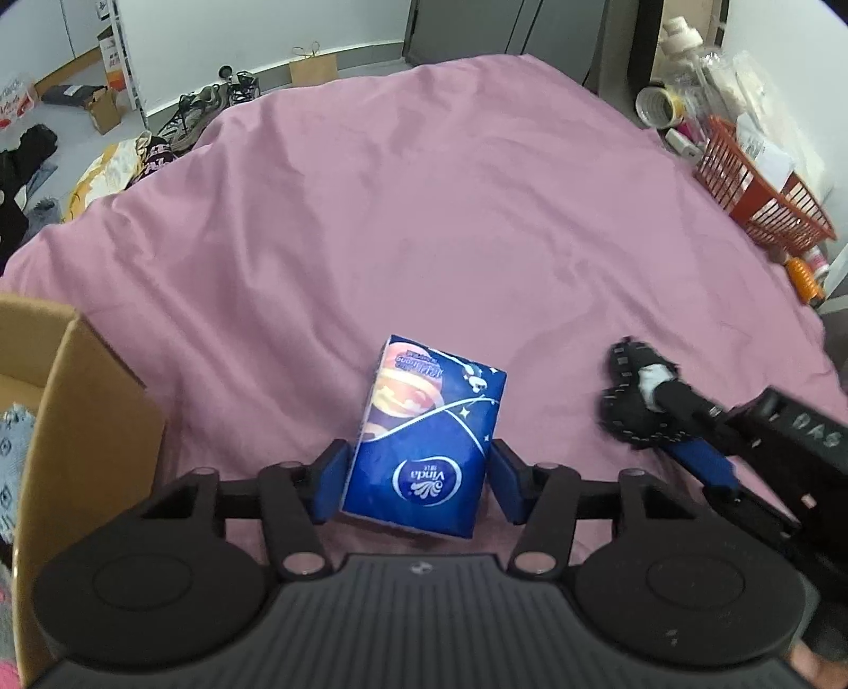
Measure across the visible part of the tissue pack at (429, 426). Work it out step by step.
Physical size ~ 6.7 cm
Endpoints: (403, 528), (449, 353)
Size in the image = sqrt((449 - 403)**2 + (528 - 353)**2) = 181 px
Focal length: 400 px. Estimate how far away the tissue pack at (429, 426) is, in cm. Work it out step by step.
Depth = focal length * physical size / size in the image = 400 * 6.7 / 181 = 14.8 cm
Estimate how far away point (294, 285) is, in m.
0.175
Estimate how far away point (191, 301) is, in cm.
16.9
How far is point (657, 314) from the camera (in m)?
0.204
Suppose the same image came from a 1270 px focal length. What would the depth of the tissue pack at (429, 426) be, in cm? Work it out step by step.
Depth = focal length * physical size / size in the image = 1270 * 6.7 / 181 = 47.0 cm
